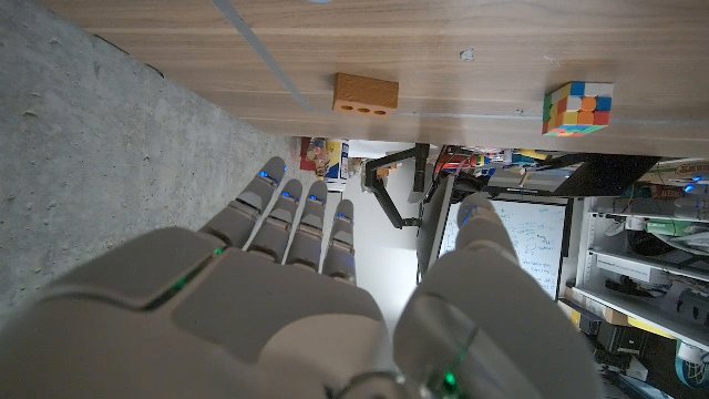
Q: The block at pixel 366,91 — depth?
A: Depth: 15 in.
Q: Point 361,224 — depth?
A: Depth: 99 in.
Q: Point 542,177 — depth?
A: Depth: 76 in.
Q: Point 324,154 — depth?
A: Depth: 43 in.
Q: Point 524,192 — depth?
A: Depth: 82 in.
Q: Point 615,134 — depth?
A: Depth: 21 in.
